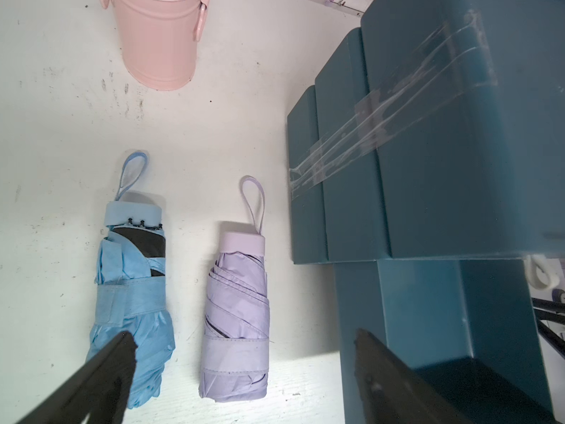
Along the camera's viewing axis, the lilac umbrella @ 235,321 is 24.8 centimetres out.
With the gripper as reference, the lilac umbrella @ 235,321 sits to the left.
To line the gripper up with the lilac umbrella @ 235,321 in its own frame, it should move 1.4 centimetres to the left and 12.3 centimetres down.
